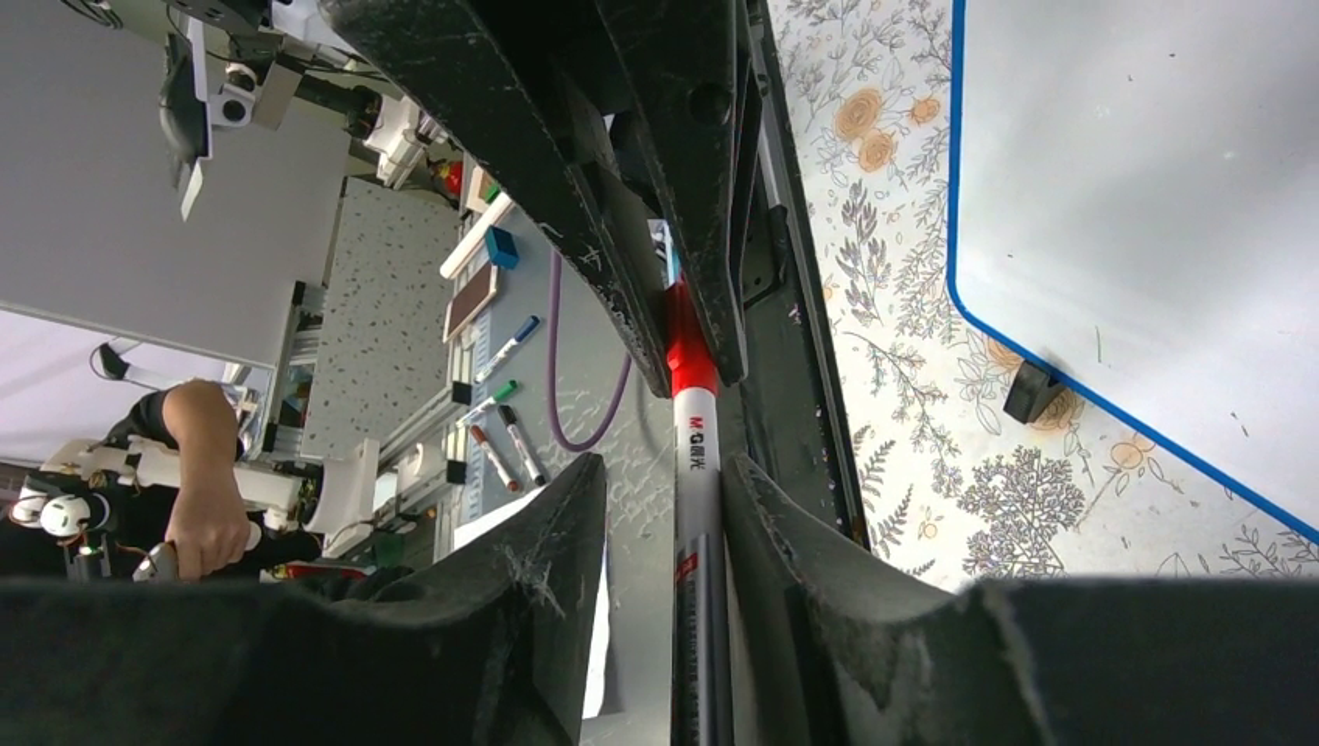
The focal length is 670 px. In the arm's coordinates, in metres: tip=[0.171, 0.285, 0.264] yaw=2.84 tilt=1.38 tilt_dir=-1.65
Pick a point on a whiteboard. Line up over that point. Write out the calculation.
Whiteboard: at (1133, 174)
Spot straight below the gripper: (667, 464)
Gap right in the picture ≈ 0.079 m
Gap up in the picture ≈ 0.114 m
Picture right, in the arm's axes = (cos(yaw), sin(yaw)) = (cos(2.84), sin(2.84)) = (-0.955, 0.297)
Picture up, in the arm's axes = (-sin(yaw), cos(yaw)) = (-0.297, -0.955)
Move = gap right × picture right + gap up × picture up = 0.079 × (-0.955, 0.297) + 0.114 × (-0.297, -0.955) = (-0.109, -0.085) m
Target = tip + move = (0.171, 0.285) + (-0.109, -0.085) = (0.062, 0.200) m
Length of the move = √((-0.109)² + (-0.085)²) = 0.138 m
Lined up before the move (within 0.02 m)? 0.138 ≥ 0.02, so no
